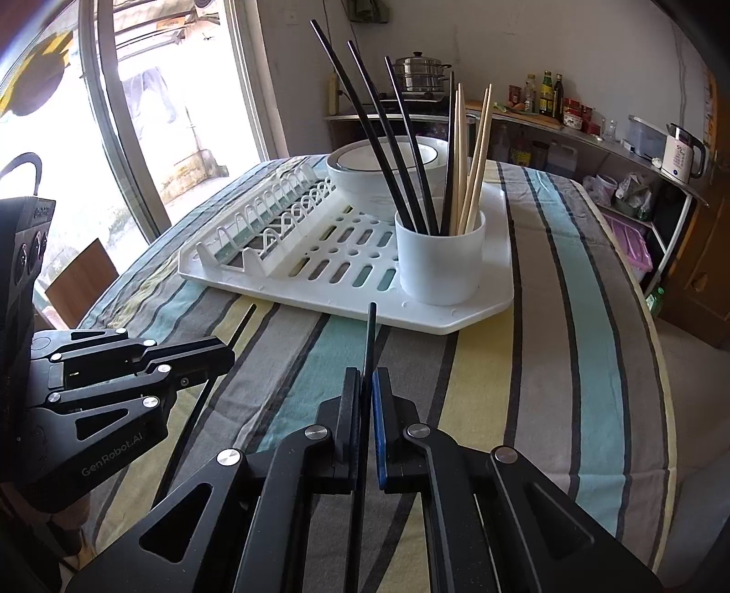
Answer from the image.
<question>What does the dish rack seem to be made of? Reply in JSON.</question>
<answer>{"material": "plastic"}</answer>
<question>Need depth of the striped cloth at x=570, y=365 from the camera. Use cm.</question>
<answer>14.9</answer>
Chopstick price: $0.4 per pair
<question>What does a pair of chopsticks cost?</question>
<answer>A pair of chopsticks costs $0.4.</answer>
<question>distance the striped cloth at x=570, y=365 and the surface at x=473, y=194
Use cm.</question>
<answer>13.4</answer>
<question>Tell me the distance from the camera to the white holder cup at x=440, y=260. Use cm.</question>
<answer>16.0</answer>
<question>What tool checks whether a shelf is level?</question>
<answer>A spirit level.</answer>
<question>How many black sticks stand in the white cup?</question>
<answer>There are four black sticks in the white cup.</answer>
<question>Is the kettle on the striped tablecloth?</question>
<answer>No, it's on the back shelf.</answer>
